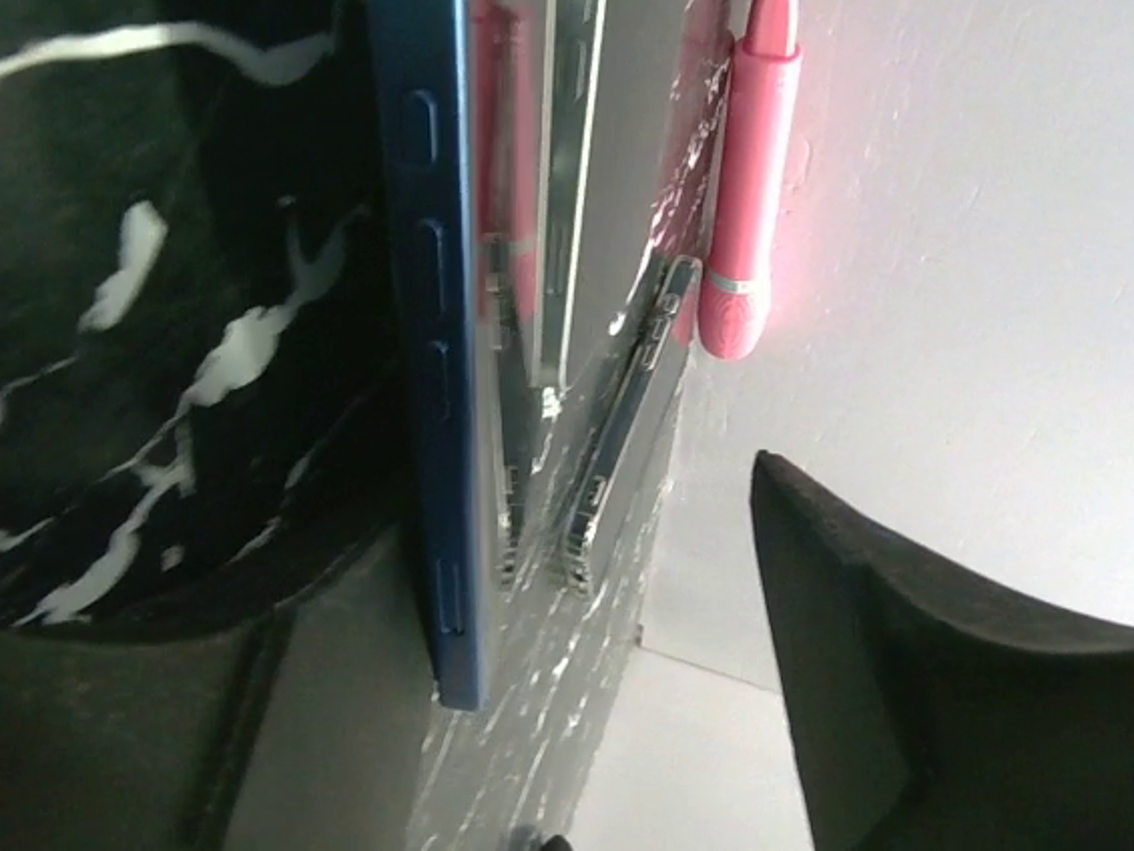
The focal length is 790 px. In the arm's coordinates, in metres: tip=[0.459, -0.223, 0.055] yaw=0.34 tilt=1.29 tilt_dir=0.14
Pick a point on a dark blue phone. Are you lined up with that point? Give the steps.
Dark blue phone: pixel (434, 290)
Where the gripper would land if lowered straight down: (455, 428)
Offset right in the picture ≈ -0.013 m
Offset up in the picture ≈ 0.070 m
Picture right, in the arm's axes = (cos(yaw), sin(yaw)) = (cos(0.34), sin(0.34)) = (0.943, 0.333)
Picture up, in the arm's axes = (-sin(yaw), cos(yaw)) = (-0.333, 0.943)
Move = offset right · picture right + offset up · picture up = -0.013 · (0.943, 0.333) + 0.070 · (-0.333, 0.943) = (-0.036, 0.062) m
Target = tip + move = (0.459, -0.223) + (-0.036, 0.062) = (0.423, -0.161) m
Length of the move = √((-0.036)² + 0.062²) = 0.072 m
Lined up (within 0.02 m)? 0.072 ≥ 0.02, so no
